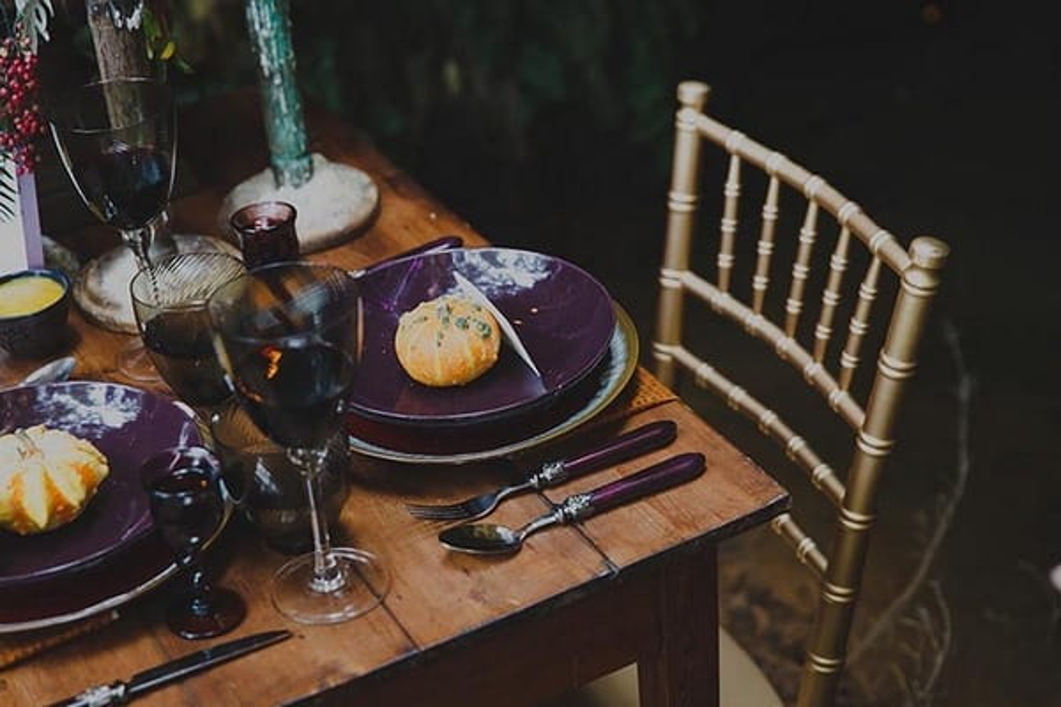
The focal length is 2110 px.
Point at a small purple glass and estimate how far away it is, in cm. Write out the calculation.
Location: (190, 534)
Endpoints: (175, 448), (209, 637)
Span in the image = √((209 − 175)² + (637 − 448)²) = 192 px
Actual span ≈ 11.2 cm
Distance = focal length × actual span / span in the image = 2110 × 11.2 / 192 = 123.1 cm
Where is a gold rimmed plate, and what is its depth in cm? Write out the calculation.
Location: (517, 428)
Endpoints: (361, 453), (633, 372)
Span in the image = √((633 − 361)² + (453 − 372)²) = 284 px
Actual span ≈ 18.0 cm
Distance = focal length × actual span / span in the image = 2110 × 18.0 / 284 = 133.7 cm
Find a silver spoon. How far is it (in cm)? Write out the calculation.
Location: (573, 506)
Endpoints: (450, 548), (701, 463)
Span in the image = √((701 − 450)² + (548 − 463)²) = 265 px
Actual span ≈ 16.3 cm
Distance = focal length × actual span / span in the image = 2110 × 16.3 / 265 = 129.8 cm
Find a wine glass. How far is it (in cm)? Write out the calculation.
Location: (299, 409)
Endpoints: (274, 264), (335, 621)
Span in the image = √((335 − 274)² + (621 − 264)²) = 362 px
Actual span ≈ 20.8 cm
Distance = focal length × actual span / span in the image = 2110 × 20.8 / 362 = 121.2 cm
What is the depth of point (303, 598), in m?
1.25
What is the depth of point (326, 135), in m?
1.81
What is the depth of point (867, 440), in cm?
143.4
